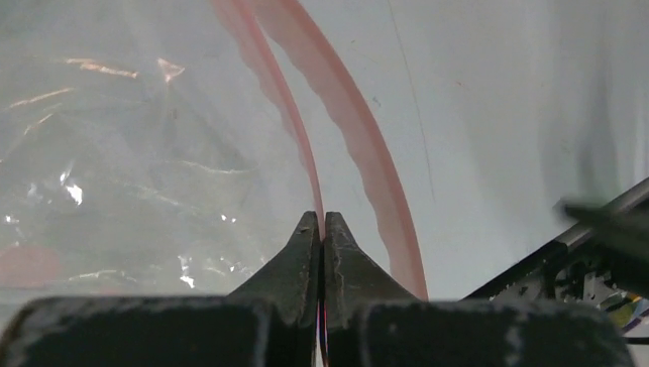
Q1. Which is closer: the spot at (182, 218), the spot at (56, 2)?
A1. The spot at (56, 2) is nearer the lens.

Q2. Which is closer: the spot at (294, 3), the spot at (533, 189)?
A2. The spot at (294, 3) is nearer the lens.

Q3. Which is closer: the spot at (287, 112), the spot at (418, 227)?
A3. The spot at (287, 112) is nearer the lens.

Q4. Looking at this photo, what's the depth of the spot at (436, 222)?
A4. Close to 331 mm.

Q5. What is the distance between the spot at (56, 2) and the spot at (287, 112), measured point to point?
A5. Close to 125 mm.

